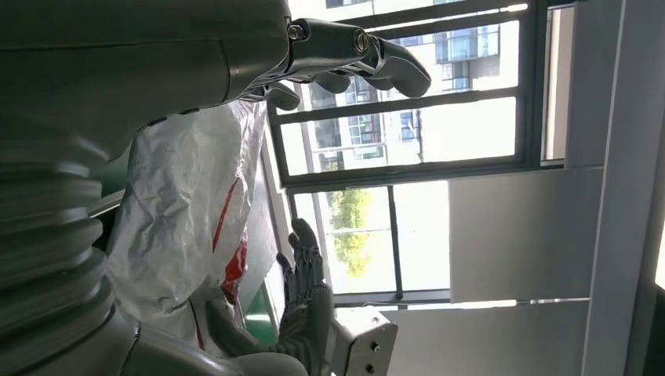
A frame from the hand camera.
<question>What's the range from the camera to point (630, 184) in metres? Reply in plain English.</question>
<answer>Maybe 2.44 m.</answer>
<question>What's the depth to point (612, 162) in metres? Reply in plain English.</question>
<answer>2.43 m, roughly.</answer>
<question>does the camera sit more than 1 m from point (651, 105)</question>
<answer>Yep.</answer>
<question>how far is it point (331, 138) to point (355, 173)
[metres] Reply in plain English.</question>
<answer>Approximately 0.39 m.</answer>
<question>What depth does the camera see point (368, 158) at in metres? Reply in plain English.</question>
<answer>About 3.05 m from the camera.</answer>
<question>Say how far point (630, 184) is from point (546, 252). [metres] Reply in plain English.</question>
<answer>They're about 0.76 m apart.</answer>
